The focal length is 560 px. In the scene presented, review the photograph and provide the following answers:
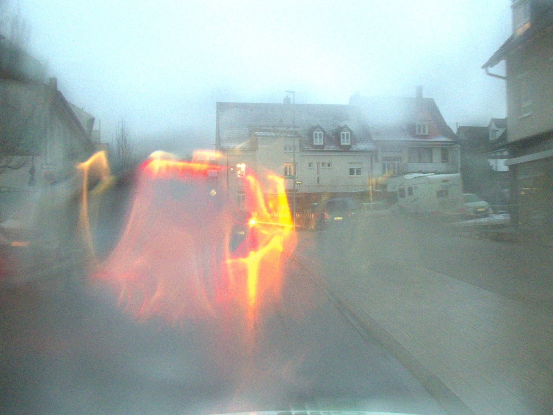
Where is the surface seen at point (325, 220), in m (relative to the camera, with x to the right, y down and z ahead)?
(2.95, 0.75, 33.79)

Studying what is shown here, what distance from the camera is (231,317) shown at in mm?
7912

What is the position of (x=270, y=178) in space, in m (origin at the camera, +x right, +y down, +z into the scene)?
(-0.58, -2.74, 55.56)

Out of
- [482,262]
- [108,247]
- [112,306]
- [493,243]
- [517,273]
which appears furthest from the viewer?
[108,247]

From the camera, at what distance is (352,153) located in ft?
188

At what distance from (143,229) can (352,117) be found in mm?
34217

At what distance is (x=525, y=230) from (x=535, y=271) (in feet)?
29.0

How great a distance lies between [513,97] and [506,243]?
6.76 m

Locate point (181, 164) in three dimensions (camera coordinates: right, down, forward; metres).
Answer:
(-10.89, -4.73, 64.41)

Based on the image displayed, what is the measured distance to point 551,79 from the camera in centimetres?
1920

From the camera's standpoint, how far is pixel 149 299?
950 cm

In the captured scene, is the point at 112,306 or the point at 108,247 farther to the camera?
the point at 108,247

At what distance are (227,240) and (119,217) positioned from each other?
11162 millimetres

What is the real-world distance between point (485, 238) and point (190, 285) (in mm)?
14482

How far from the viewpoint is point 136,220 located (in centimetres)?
3233

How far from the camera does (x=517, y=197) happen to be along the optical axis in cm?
2188

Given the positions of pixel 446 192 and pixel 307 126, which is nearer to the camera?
pixel 446 192

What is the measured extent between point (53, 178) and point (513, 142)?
74.9 feet

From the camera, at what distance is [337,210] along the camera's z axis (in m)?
33.8

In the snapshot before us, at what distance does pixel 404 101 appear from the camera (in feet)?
214

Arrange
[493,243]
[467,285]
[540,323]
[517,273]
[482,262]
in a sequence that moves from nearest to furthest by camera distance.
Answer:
[540,323] → [467,285] → [517,273] → [482,262] → [493,243]

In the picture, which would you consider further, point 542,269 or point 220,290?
point 542,269

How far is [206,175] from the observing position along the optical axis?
6489cm
